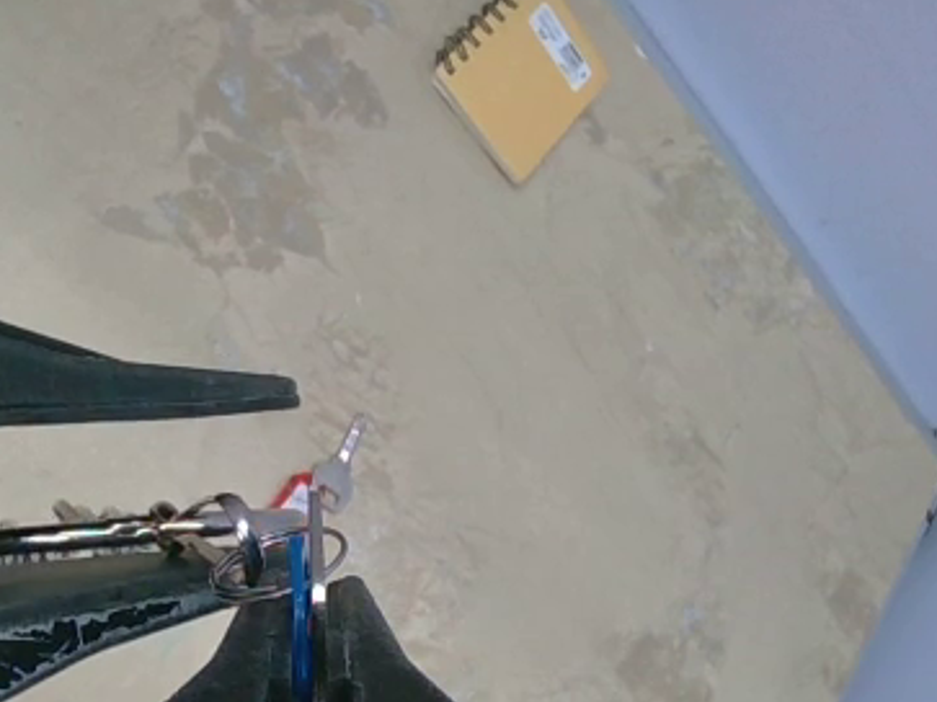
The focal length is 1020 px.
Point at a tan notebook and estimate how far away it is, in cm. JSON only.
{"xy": [517, 68], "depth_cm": 57.4}
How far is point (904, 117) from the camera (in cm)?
60.7
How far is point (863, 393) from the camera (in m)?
0.727
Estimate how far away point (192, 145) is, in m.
0.493
